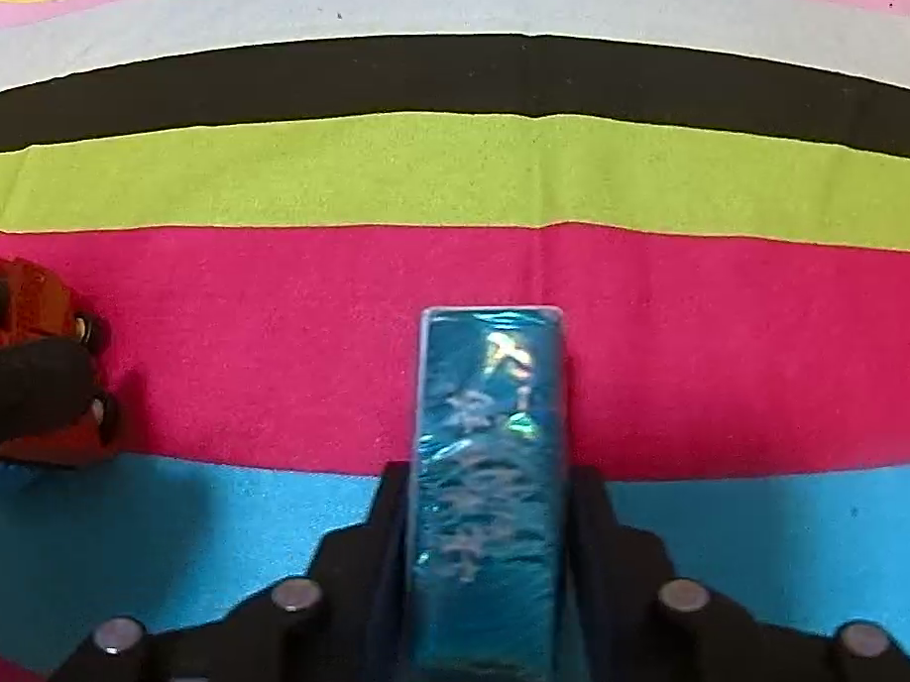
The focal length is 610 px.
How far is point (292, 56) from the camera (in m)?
0.197
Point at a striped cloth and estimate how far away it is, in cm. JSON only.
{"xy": [485, 121], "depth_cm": 17.9}
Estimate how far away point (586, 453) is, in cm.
13.3
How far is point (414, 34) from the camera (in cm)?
20.2
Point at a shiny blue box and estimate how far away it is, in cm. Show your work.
Location: (490, 488)
Endpoints: (407, 493), (565, 509)
Apparent size = √((565 - 407)² + (509 - 493)²) = 159 px
Actual size ≈ 2.7 cm
Depth = focal length · actual size / apparent size = 610 · 2.7 / 159 = 10.4 cm
